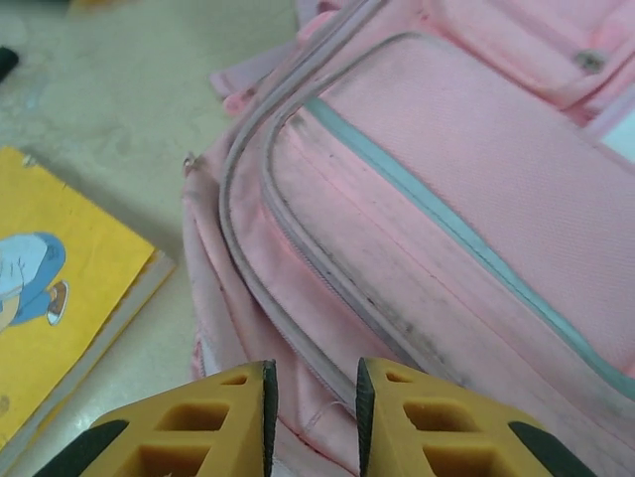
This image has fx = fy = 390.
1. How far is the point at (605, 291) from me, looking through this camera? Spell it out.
Fourteen centimetres.
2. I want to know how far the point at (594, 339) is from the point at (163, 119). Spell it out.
Twenty-eight centimetres.
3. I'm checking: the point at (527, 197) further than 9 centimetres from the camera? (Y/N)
Y.
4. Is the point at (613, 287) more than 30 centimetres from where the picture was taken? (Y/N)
N.
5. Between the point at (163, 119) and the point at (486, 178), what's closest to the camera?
The point at (486, 178).
